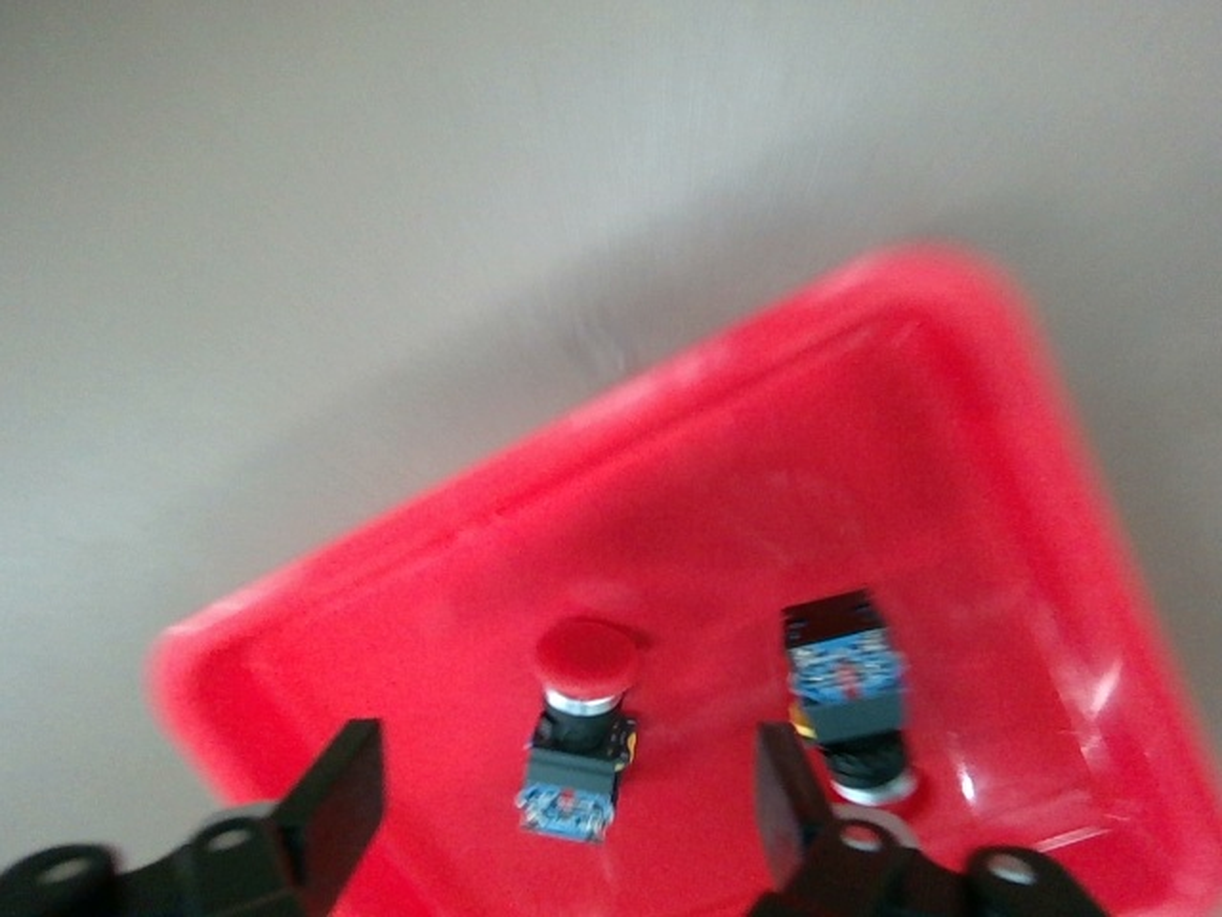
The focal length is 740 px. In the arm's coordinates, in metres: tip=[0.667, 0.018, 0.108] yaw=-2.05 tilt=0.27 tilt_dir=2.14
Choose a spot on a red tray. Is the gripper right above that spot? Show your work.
Red tray: at (871, 434)
Going straight down, the gripper lands at: (631, 534)
Gap right in the picture ≈ 0.083 m
Gap up in the picture ≈ 0.040 m
Picture right, in the arm's axes = (cos(yaw), sin(yaw)) = (cos(-2.05), sin(-2.05)) = (-0.461, -0.887)
Picture up, in the arm's axes = (-sin(yaw), cos(yaw)) = (0.887, -0.461)
Move = gap right × picture right + gap up × picture up = 0.083 × (-0.461, -0.887) + 0.040 × (0.887, -0.461) = (-0.003, -0.092) m
Target = tip + move = (0.667, 0.018) + (-0.003, -0.092) = (0.664, -0.074) m
Length of the move = √((-0.003)² + (-0.092)²) = 0.092 m
Lined up (within 0.02 m)? 0.092 ≥ 0.02, so no
